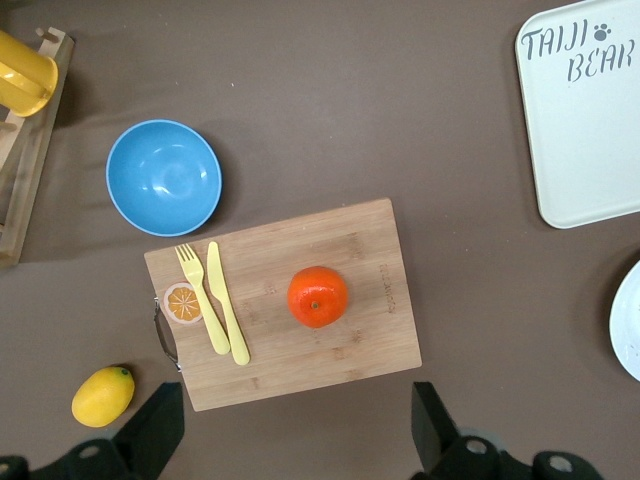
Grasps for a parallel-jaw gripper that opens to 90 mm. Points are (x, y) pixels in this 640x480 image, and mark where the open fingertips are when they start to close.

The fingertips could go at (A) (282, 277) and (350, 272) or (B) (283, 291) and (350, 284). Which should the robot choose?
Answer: B

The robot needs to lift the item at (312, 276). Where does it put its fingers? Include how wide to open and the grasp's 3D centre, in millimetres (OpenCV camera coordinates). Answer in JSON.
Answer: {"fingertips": [[281, 293], [352, 297]], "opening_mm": 90, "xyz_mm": [-8, 64, 486]}

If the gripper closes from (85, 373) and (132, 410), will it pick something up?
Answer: Yes

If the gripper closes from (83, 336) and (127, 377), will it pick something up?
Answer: No

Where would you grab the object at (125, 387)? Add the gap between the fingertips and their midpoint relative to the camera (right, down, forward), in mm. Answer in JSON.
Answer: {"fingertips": [[84, 372], [132, 413]], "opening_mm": 86, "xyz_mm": [-296, 205, 530]}

